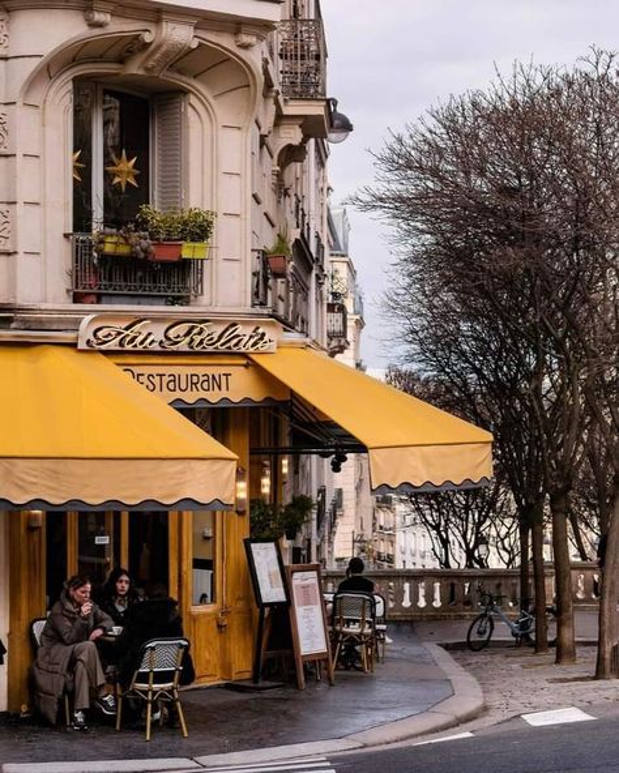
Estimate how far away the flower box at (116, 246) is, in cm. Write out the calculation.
Opposite edges: (96, 243), (132, 246)
Physical size ≈ 37.9 cm
Size in pixels = √((132 - 96)² + (246 - 243)²) = 36 px
Focal length ≈ 1710 px
Depth = focal length · physical size / size in pixels = 1710 · 37.9 / 36 = 1800.2 cm
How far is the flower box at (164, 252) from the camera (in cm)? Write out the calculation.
Opposite edges: (149, 252), (182, 252)
Physical size ≈ 35.2 cm
Size in pixels = 182 - 149 = 33 px
Depth = focal length · physical size / size in pixels = 1710 · 35.2 / 33 = 1824.0 cm
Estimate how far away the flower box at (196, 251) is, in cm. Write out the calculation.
Opposite edges: (181, 251), (209, 251)
Physical size ≈ 30.2 cm
Size in pixels = 209 - 181 = 28 px
Depth = focal length · physical size / size in pixels = 1710 · 30.2 / 28 = 1844.4 cm
